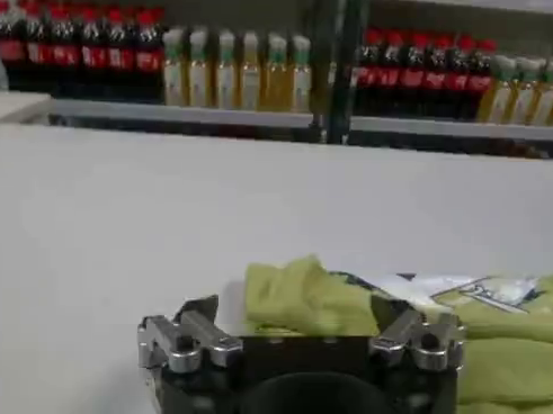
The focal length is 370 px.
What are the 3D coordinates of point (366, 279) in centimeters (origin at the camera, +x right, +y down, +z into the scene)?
(7.3, 5.9, 30.1)

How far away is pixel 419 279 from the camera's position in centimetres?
29.9

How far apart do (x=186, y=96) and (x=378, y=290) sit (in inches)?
36.82

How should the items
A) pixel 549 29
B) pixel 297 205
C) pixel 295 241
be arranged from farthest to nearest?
pixel 549 29 > pixel 297 205 > pixel 295 241

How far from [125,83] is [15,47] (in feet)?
0.931

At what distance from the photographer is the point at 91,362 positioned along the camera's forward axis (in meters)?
0.210

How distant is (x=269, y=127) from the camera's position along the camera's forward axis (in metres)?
1.271

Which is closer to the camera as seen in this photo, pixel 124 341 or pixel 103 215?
pixel 124 341

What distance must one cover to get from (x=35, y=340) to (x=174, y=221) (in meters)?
0.163

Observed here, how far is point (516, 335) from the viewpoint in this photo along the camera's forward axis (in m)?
0.241

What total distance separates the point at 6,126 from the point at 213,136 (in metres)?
0.734

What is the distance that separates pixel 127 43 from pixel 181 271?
922mm

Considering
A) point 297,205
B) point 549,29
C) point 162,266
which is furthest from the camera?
point 549,29

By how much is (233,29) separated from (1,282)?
3.978 ft

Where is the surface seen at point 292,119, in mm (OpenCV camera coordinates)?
(46, -254, 1087)

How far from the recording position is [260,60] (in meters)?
1.073

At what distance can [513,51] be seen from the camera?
4.641ft

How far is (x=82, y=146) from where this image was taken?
1.716 feet

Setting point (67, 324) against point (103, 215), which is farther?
point (103, 215)

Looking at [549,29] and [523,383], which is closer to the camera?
[523,383]

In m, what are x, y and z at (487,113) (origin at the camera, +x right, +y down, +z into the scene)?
(0.663, -0.296, 1.173)

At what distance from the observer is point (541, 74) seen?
45.07 inches

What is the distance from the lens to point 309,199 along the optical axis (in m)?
0.433
